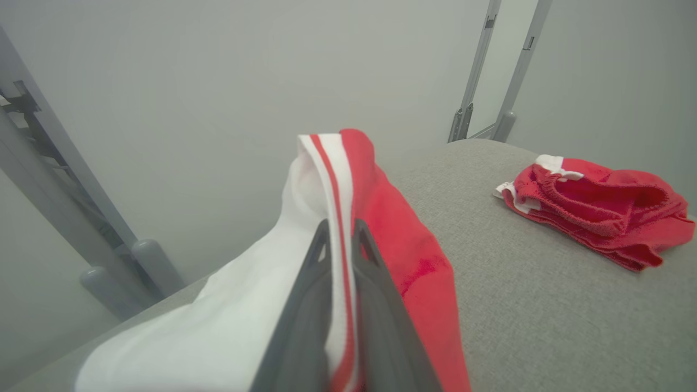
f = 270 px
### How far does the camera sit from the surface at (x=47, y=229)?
The surface at (x=47, y=229) sits about 33.1 cm away.

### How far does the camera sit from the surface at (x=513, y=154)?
The surface at (x=513, y=154) sits about 42.8 cm away.

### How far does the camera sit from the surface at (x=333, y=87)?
The surface at (x=333, y=87) sits about 53.4 cm away.

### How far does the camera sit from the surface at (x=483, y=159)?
The surface at (x=483, y=159) sits about 41.0 cm away.

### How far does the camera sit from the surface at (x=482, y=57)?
The surface at (x=482, y=57) sits about 83.9 cm away.

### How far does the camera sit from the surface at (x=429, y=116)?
The surface at (x=429, y=116) sits about 82.6 cm away.

